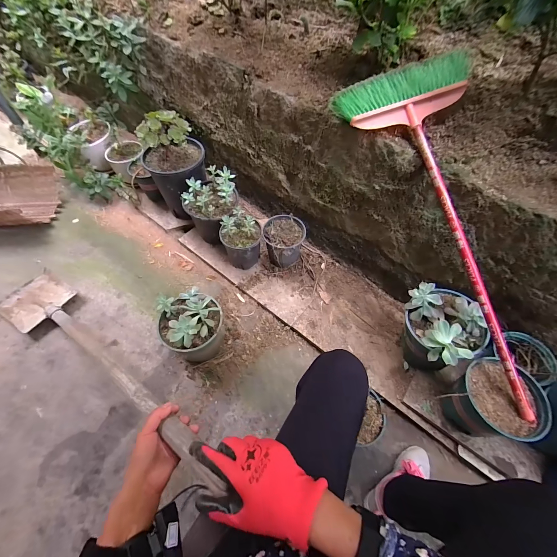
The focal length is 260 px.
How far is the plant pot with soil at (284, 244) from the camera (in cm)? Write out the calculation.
Opposite edges: (284, 214), (284, 268)
Actual size ≈ 21.2 cm
Size in pixels = 268 - 214 = 54 px
Distance from the camera = focal length · actual size / size in pixels = 260 · 21.2 / 54 = 102.1 cm
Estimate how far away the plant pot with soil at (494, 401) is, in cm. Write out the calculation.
Opposite edges: (440, 400), (549, 400)
Actual size ≈ 27.7 cm
Size in pixels = 549 - 440 = 109 px
Distance from the camera = focal length · actual size / size in pixels = 260 · 27.7 / 109 = 66.1 cm
